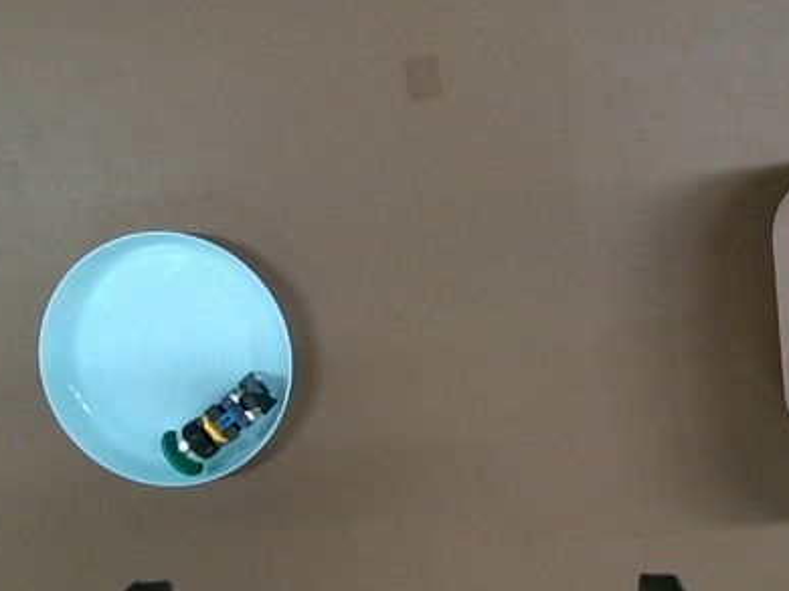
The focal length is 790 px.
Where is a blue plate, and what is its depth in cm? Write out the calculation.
Pixel: (160, 318)
Edge pixels: (39, 359), (292, 359)
Size in pixels = 292 − 39 = 253 px
Physical size ≈ 18.5 cm
Distance = focal length × physical size ÷ size in pixels = 790 × 18.5 ÷ 253 = 57.8 cm
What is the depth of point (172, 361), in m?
0.575
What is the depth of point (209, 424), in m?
0.537
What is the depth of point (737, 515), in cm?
56.6
